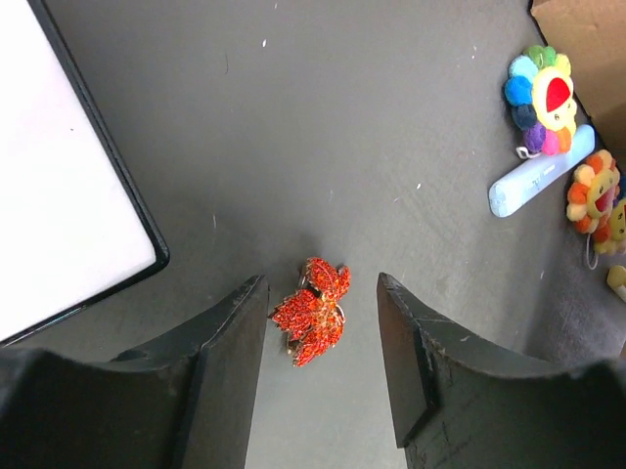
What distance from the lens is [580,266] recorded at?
0.34 m

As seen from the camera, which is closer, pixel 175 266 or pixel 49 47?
pixel 49 47

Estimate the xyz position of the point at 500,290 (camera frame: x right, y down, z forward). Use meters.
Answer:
(0.127, 0.039, 0.264)

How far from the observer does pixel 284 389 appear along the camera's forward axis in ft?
0.55

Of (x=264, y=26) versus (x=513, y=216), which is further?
(x=513, y=216)

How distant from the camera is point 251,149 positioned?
144 mm

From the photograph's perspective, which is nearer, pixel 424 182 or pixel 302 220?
pixel 302 220

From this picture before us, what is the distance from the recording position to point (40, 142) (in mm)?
89

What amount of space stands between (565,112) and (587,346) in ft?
0.85

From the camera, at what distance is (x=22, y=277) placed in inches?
3.49

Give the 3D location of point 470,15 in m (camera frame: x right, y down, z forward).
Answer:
(0.084, -0.122, 0.209)

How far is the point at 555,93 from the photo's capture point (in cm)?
23.8

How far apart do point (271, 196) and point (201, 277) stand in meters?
0.04

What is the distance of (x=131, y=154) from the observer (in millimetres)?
120

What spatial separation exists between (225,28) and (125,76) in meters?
0.04

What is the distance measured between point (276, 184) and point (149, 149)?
48mm

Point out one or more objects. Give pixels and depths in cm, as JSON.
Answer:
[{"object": "red leaf trinket", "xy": [313, 311], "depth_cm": 15.4}]

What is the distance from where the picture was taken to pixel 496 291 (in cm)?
26.2
